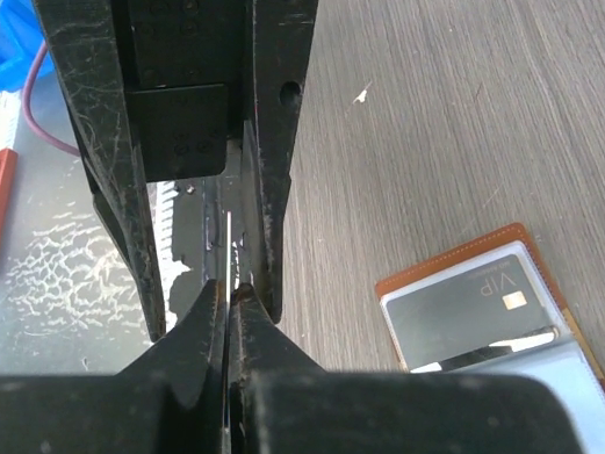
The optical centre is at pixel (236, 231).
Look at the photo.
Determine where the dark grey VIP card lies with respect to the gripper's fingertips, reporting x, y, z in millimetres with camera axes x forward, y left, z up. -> (153, -148, -30)
